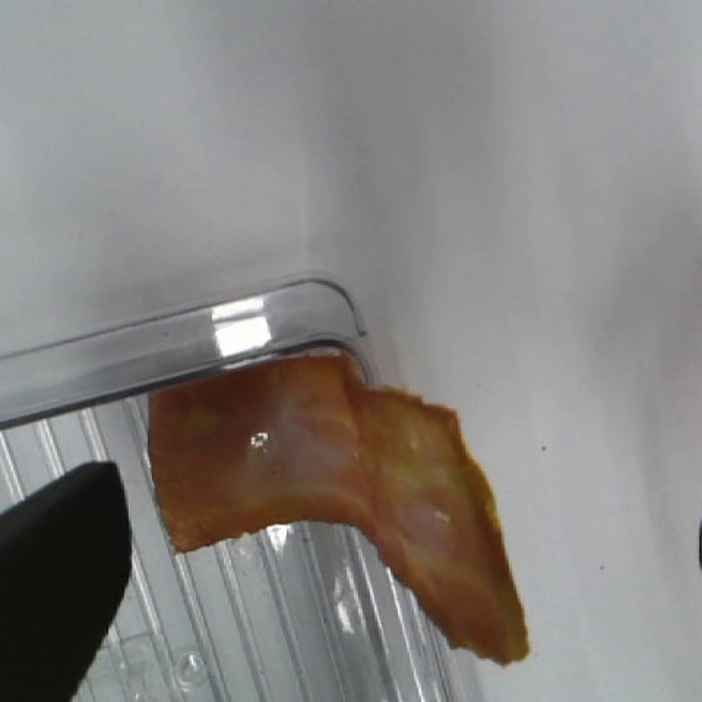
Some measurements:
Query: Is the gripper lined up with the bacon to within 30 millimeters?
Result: no
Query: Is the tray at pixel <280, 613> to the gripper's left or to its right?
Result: left
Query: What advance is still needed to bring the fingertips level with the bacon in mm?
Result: 63 millimeters
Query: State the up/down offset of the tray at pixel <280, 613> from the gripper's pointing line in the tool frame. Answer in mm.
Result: down by 74 millimeters
